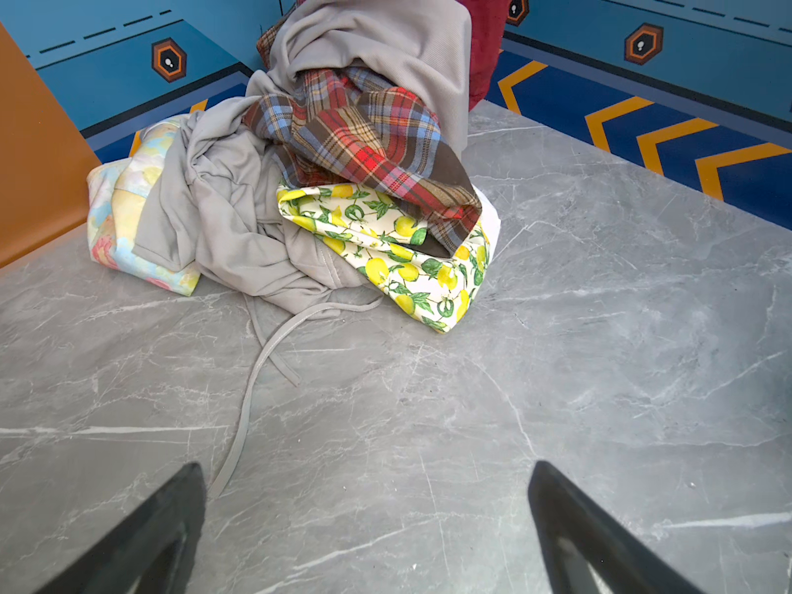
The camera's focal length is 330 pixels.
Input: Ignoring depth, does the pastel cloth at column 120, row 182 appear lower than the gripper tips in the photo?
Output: No.
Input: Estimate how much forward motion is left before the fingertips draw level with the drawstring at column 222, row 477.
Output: Something like 116mm.
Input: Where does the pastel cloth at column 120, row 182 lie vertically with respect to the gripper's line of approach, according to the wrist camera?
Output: Offset is 29mm up.
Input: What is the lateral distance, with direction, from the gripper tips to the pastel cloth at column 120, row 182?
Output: 244mm left, approximately.
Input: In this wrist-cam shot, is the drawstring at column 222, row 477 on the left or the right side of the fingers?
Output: Left, as far as I can tell.
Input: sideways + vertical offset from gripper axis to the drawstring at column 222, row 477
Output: Shift 115mm left and 157mm down.
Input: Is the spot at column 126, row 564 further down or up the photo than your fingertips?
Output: The spot at column 126, row 564 is further down in the photo.
